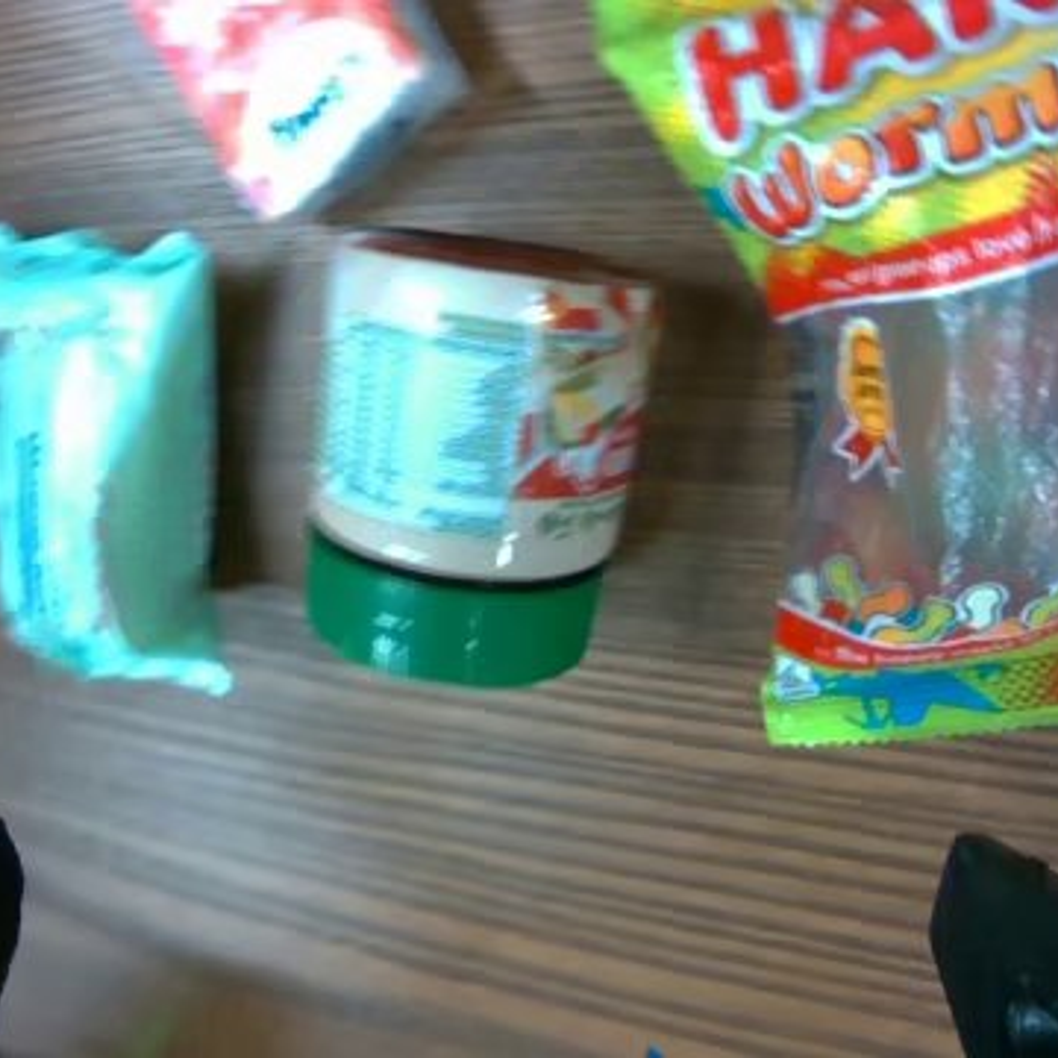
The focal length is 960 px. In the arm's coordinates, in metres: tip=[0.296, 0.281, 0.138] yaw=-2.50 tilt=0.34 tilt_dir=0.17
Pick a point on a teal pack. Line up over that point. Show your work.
Teal pack: at (89, 318)
Spot straight below the gripper: (666, 510)
Offset right in the image ≈ -0.139 m
Offset up in the image ≈ 0.044 m
Image right, in the arm's axes = (cos(yaw), sin(yaw)) = (cos(-2.50), sin(-2.50)) = (-0.801, -0.598)
Image up, in the arm's axes = (-sin(yaw), cos(yaw)) = (0.598, -0.801)
Move = offset right × image right + offset up × image up = -0.139 × (-0.801, -0.598) + 0.044 × (0.598, -0.801) = (0.138, 0.048) m
New position = tip + move = (0.296, 0.281) + (0.138, 0.048) = (0.434, 0.329) m
Length of the move = √(0.138² + 0.048²) = 0.146 m
Lined up before moving (within 0.02 m)? 0.146 ≥ 0.02, so no
